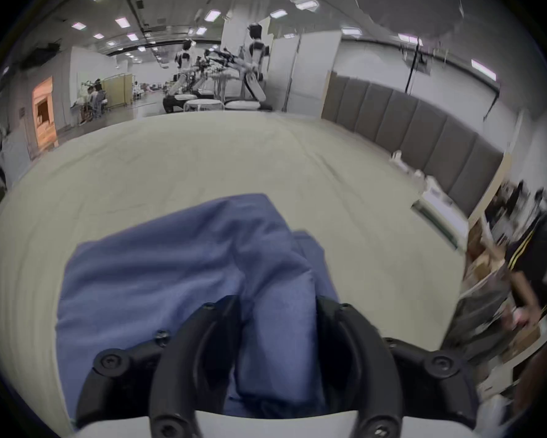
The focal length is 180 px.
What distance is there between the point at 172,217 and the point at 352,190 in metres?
0.325

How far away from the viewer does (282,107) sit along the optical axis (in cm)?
312.4

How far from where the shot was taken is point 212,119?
61.4 centimetres

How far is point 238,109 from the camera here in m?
2.070

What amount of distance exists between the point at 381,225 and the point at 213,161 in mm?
333

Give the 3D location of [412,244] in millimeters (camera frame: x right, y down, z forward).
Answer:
(245, 44, 243)

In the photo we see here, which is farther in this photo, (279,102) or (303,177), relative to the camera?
(279,102)

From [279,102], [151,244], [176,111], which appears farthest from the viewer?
[279,102]

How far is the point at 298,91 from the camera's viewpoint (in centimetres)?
261.8

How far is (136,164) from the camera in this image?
276 millimetres

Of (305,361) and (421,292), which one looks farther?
(421,292)

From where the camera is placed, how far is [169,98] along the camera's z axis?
98.89 inches

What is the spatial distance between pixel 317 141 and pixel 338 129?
1.533ft

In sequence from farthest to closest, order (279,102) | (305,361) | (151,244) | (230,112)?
1. (279,102)
2. (230,112)
3. (151,244)
4. (305,361)

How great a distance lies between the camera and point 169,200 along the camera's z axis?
21.7cm

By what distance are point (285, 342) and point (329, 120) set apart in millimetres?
1286

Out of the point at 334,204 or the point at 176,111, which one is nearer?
the point at 334,204

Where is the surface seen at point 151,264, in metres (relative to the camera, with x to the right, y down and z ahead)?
(-0.099, 0.036, 0.117)

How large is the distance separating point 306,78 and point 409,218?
316.7cm

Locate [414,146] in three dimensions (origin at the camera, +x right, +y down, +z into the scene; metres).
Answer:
(0.674, -0.351, 0.615)

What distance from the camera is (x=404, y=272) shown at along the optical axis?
19.2 cm

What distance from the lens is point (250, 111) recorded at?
0.870 metres

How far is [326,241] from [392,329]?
0.133 meters
